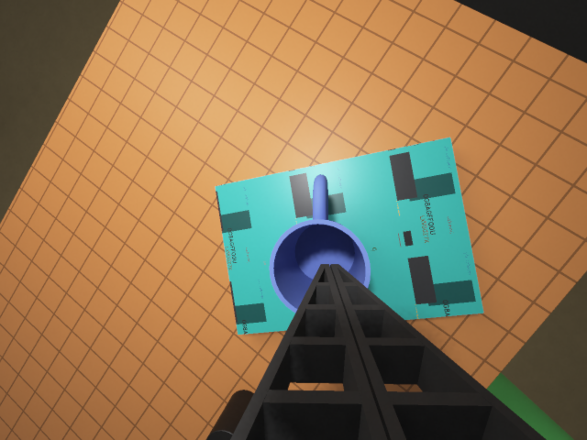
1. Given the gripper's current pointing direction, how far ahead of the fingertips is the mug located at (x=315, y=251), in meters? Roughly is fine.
approx. 0.09 meters
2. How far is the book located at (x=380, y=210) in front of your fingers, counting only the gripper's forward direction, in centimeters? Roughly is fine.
approx. 10 centimeters
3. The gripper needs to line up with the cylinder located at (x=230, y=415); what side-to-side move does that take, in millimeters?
87 millimeters to the left
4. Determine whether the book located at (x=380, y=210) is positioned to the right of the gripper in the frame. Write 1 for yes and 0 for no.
1
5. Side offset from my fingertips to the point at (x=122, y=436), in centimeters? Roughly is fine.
25 centimeters to the left
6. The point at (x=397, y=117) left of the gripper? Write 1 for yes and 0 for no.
0
